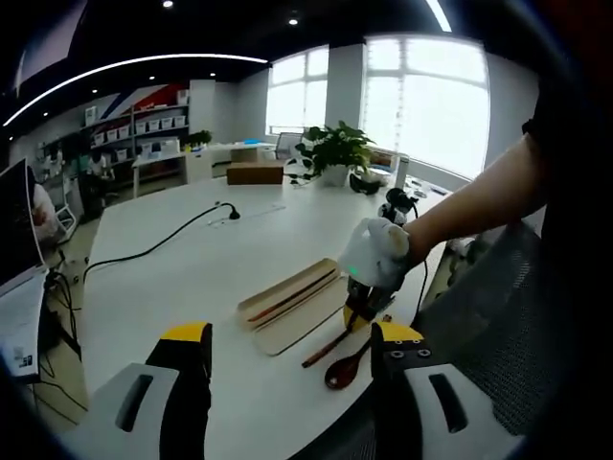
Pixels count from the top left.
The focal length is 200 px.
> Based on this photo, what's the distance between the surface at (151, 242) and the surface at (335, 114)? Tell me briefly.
3.07 m or so.
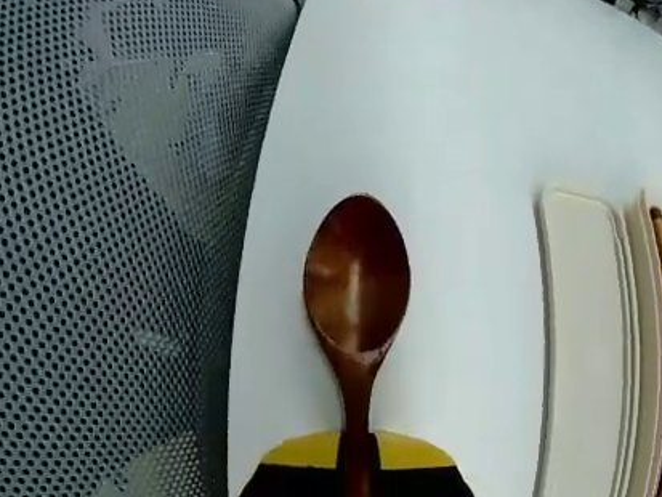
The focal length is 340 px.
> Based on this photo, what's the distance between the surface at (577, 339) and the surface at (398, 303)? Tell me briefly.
0.09 m or so.
